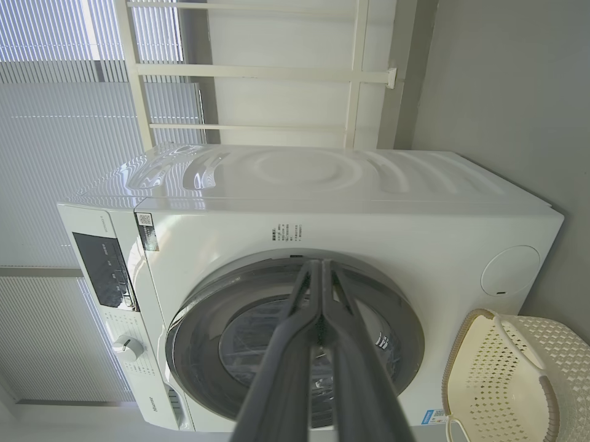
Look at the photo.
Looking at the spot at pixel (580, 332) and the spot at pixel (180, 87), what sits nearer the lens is the spot at pixel (580, 332).
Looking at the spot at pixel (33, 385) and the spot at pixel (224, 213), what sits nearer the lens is the spot at pixel (224, 213).
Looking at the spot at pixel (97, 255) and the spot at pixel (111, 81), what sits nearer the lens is the spot at pixel (97, 255).
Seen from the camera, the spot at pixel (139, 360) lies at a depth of 566 mm.
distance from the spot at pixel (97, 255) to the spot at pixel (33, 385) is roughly 2327 mm
